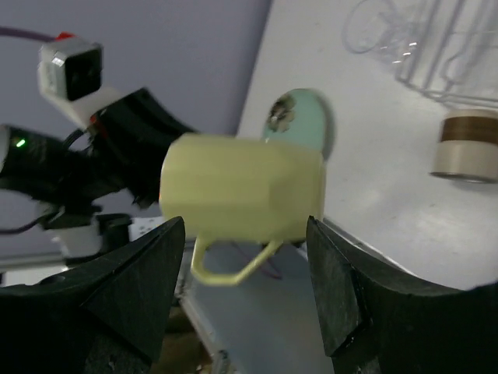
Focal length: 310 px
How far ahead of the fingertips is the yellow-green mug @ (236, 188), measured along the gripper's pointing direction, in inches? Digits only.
1.6
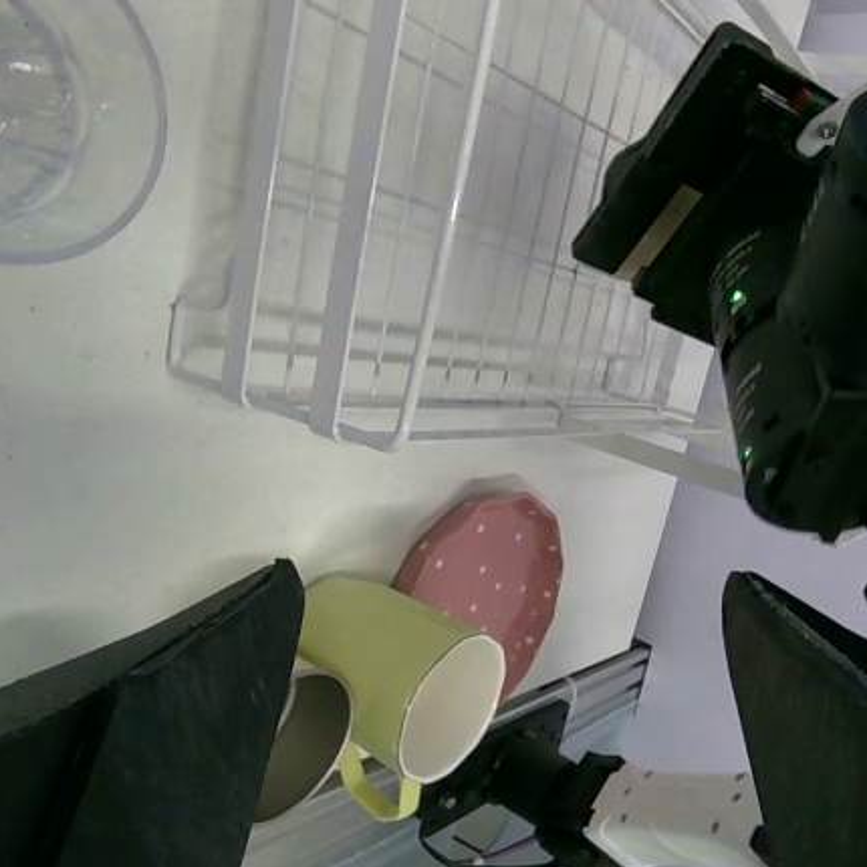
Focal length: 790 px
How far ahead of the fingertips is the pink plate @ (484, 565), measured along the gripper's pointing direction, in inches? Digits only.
9.6
